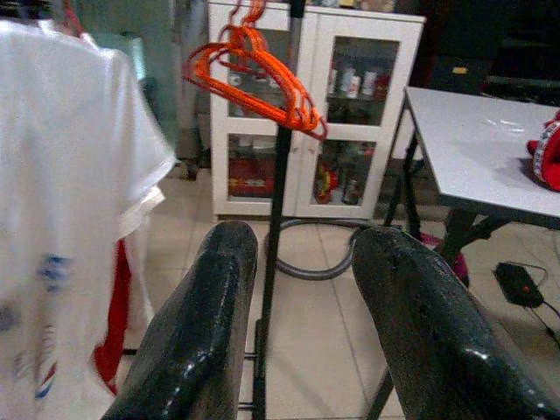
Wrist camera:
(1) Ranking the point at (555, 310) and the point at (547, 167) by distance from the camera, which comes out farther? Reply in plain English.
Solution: The point at (555, 310) is the more distant one.
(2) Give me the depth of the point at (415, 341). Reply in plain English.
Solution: The depth is 66 millimetres.
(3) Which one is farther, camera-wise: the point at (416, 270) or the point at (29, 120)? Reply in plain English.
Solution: It would be the point at (29, 120).
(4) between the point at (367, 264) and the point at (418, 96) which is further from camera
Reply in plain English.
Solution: The more distant is the point at (418, 96).
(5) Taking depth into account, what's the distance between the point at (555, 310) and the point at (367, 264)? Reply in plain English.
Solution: Close to 1425 millimetres.
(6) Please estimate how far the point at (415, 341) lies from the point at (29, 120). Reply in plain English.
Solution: Approximately 330 millimetres.
